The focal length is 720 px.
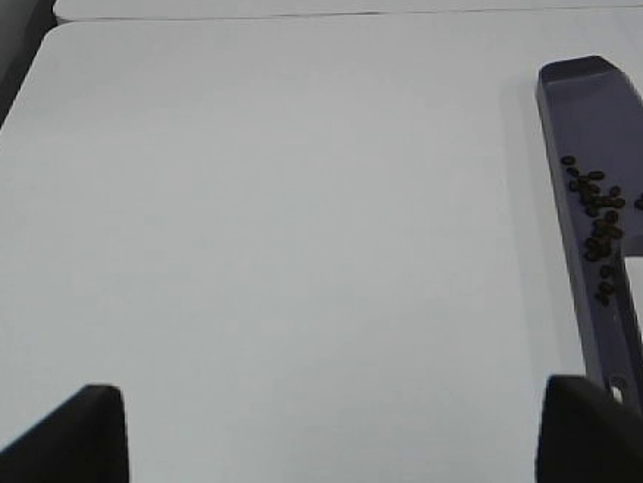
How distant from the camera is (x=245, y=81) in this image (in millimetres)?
587

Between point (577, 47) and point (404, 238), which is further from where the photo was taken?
point (577, 47)

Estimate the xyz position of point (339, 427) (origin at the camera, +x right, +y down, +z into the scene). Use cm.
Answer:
(1.0, 9.8, 38.3)

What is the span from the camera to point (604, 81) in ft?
1.87

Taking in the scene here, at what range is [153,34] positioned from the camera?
0.64m

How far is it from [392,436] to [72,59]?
428 mm

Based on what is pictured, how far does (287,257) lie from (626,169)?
246 millimetres

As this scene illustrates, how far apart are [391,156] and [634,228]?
170 mm

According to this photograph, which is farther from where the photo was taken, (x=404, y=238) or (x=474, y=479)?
(x=404, y=238)

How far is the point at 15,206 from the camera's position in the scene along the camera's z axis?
0.50m

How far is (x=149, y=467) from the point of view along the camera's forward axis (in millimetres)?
373

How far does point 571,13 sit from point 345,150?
0.26 meters

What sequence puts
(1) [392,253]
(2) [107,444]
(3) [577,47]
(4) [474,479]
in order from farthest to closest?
(3) [577,47]
(1) [392,253]
(4) [474,479]
(2) [107,444]

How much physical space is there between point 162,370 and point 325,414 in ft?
0.32

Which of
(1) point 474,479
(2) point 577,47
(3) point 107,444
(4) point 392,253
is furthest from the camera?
(2) point 577,47

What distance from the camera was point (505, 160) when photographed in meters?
0.51

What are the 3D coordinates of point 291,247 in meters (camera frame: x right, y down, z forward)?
(-0.019, 0.004, 0.468)

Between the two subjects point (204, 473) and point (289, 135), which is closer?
point (204, 473)

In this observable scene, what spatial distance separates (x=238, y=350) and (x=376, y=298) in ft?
0.29

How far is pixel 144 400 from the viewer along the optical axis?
0.40 metres

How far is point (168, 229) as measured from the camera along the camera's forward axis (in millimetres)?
483

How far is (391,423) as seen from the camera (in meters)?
0.38

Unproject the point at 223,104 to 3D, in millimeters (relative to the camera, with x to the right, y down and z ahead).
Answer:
(-76, -107, 568)
